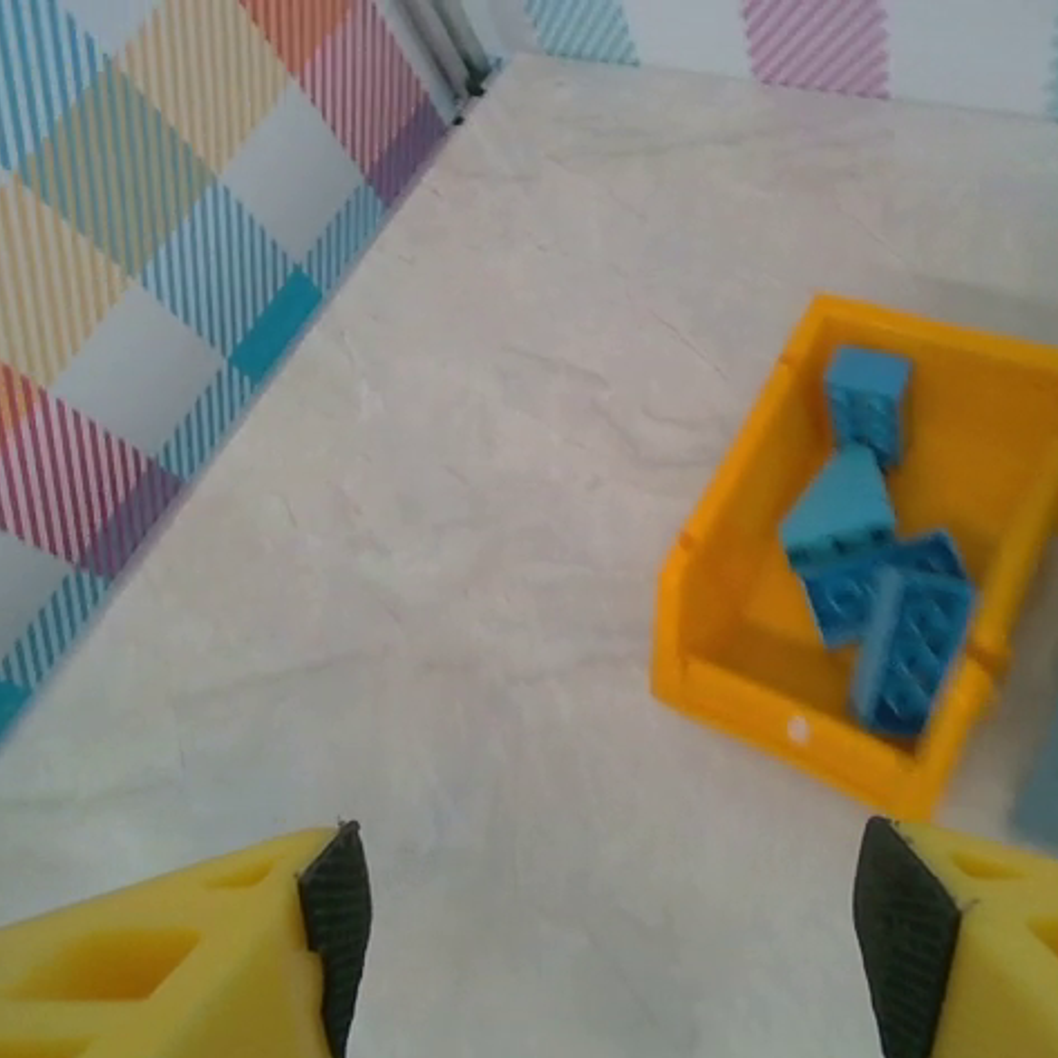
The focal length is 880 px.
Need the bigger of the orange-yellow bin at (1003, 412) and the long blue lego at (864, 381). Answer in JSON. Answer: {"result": "orange-yellow bin"}
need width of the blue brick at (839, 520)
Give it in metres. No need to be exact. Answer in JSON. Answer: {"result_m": 0.05}
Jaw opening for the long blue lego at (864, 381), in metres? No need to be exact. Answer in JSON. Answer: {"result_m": 0.03}
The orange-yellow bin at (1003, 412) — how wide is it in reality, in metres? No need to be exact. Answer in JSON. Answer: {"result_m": 0.12}
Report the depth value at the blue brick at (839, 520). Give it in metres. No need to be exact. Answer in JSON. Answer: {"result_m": 0.37}
